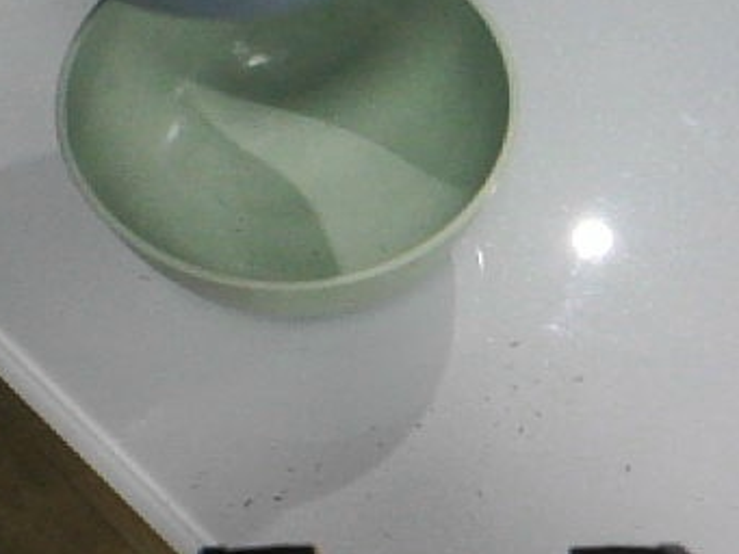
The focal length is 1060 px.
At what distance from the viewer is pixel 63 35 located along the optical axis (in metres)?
0.40

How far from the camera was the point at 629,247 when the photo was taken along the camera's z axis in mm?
364

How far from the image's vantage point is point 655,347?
0.34 metres

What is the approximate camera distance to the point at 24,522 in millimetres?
1080

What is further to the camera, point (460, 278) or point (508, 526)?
point (460, 278)

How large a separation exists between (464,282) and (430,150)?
0.05 meters

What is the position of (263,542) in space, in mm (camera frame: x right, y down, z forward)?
(-31, 78, 310)

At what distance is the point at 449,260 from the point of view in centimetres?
35.9

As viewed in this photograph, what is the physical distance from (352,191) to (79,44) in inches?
3.84

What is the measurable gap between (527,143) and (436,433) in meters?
0.12

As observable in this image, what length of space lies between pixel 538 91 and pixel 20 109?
18.5cm

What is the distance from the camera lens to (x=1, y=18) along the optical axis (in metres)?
0.41

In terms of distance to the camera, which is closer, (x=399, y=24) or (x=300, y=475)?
(x=300, y=475)

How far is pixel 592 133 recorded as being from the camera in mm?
388

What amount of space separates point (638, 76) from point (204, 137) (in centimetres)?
16.3

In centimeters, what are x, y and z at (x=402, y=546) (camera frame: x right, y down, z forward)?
(1.0, 8.0, 31.1)

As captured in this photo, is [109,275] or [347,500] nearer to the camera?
[347,500]

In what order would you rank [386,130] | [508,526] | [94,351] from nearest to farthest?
1. [508,526]
2. [94,351]
3. [386,130]

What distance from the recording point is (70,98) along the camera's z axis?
0.31 m

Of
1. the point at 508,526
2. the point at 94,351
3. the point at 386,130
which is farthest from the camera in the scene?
the point at 386,130

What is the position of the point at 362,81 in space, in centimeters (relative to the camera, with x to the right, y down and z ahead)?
(-0.2, -6.6, 36.8)

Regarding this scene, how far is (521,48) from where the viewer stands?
15.99 inches
